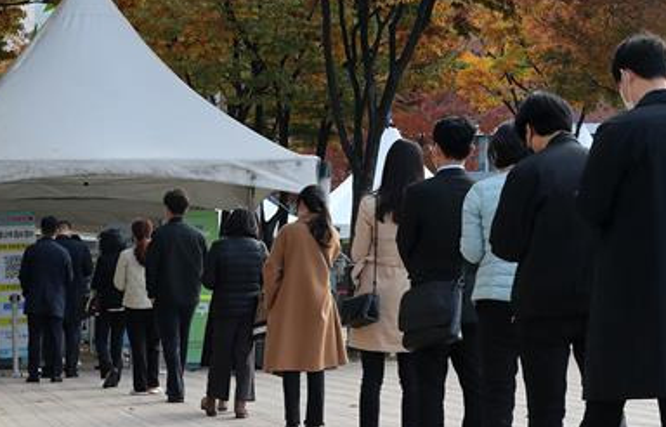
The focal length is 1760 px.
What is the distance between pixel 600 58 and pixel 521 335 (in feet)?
83.8

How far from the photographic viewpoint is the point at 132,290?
688 inches

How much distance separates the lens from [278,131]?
32.5 metres

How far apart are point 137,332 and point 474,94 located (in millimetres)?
20381

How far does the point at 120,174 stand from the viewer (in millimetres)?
20388

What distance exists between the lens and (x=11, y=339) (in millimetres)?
21951

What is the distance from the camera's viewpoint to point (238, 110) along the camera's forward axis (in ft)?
107

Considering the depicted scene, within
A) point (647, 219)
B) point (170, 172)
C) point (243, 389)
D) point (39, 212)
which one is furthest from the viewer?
point (39, 212)

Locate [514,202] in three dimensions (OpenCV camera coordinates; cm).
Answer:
(74, -5, 720)

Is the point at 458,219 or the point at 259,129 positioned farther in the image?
the point at 259,129

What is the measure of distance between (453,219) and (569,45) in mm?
24304

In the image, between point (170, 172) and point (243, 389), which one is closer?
point (243, 389)

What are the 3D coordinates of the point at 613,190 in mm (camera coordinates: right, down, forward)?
(998, -84, 6243)

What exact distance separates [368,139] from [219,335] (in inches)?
393

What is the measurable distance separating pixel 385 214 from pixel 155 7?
21.6 meters

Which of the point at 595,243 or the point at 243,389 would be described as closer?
the point at 595,243

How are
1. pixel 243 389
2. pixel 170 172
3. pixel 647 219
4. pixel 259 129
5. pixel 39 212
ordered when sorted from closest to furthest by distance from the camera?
pixel 647 219 → pixel 243 389 → pixel 170 172 → pixel 39 212 → pixel 259 129

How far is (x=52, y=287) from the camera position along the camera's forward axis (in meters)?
19.8

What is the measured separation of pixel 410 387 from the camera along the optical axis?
1017 centimetres

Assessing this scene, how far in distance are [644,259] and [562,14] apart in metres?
27.1

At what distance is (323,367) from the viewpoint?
40.5 feet

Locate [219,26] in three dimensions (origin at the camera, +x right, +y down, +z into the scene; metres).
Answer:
(-1.93, -3.17, 30.05)

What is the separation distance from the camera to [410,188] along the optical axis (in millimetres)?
9197
